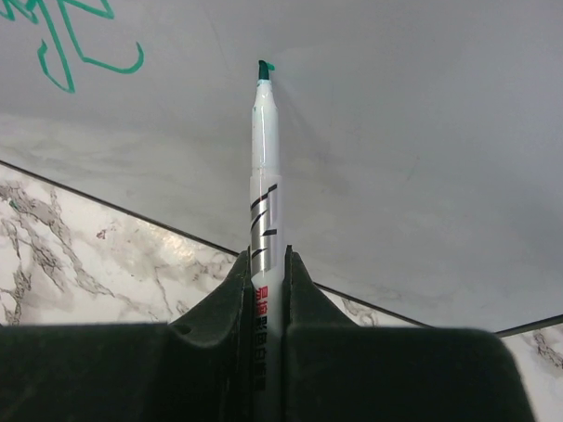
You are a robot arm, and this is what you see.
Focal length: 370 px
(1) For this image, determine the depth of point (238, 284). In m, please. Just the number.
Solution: 0.106
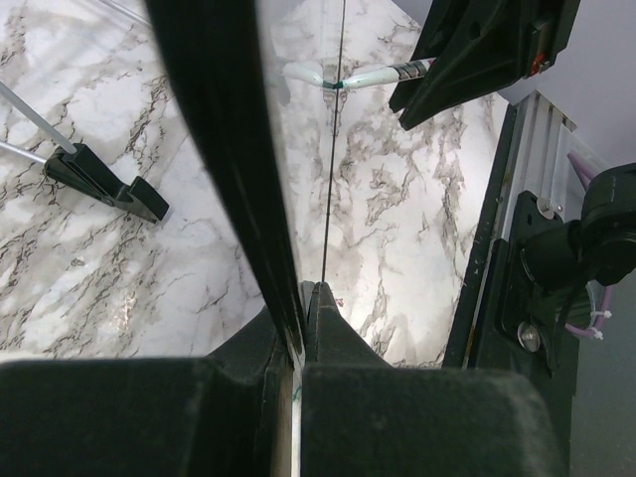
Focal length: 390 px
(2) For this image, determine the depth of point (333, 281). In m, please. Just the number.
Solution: 0.316
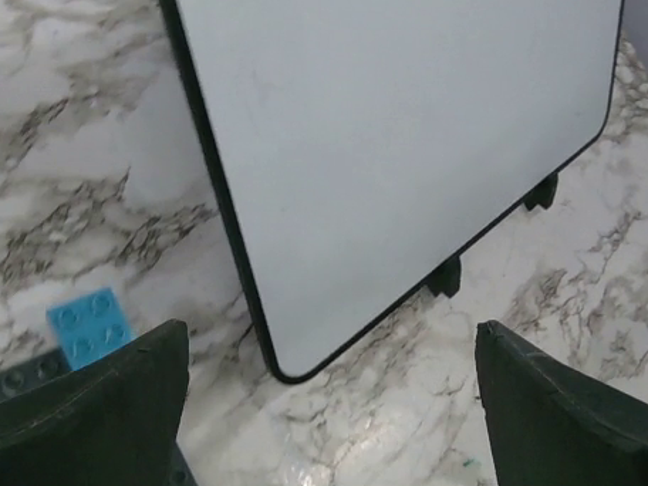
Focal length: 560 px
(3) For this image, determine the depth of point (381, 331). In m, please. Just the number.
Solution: 0.381
